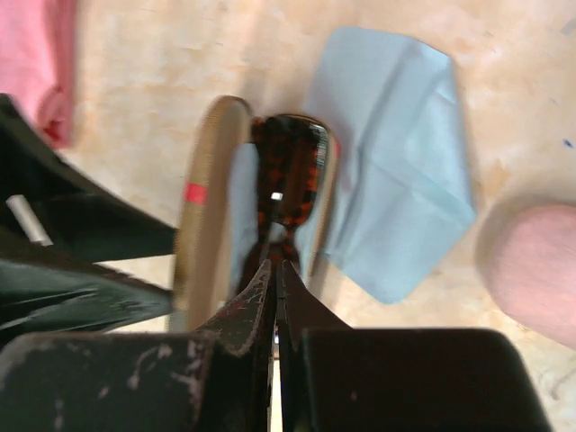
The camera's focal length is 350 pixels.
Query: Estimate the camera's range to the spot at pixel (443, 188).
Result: 0.196 m
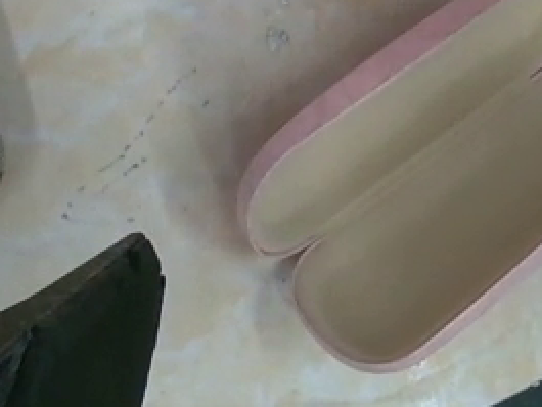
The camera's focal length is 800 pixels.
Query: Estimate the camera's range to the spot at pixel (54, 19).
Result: 0.274 m
